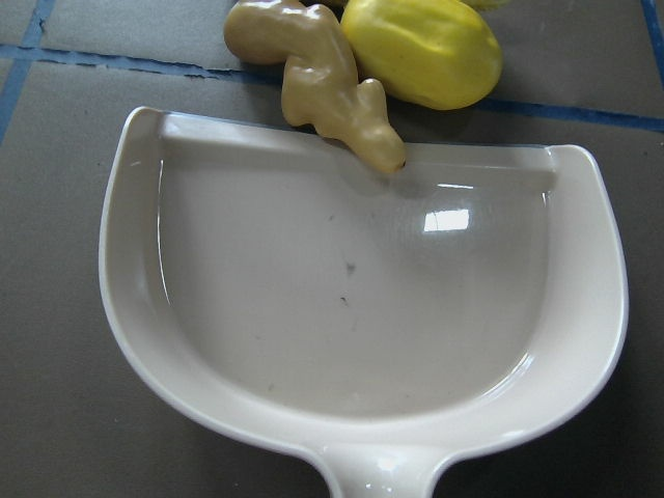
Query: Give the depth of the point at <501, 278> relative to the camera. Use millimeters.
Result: roughly 248 mm
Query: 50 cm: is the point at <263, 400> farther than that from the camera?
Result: no
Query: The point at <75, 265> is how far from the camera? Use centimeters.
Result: roughly 23.2 cm
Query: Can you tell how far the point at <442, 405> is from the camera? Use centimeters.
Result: roughly 22.2 cm
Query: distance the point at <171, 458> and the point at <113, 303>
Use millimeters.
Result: roughly 70 mm
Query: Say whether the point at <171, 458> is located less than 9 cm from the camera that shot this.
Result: no
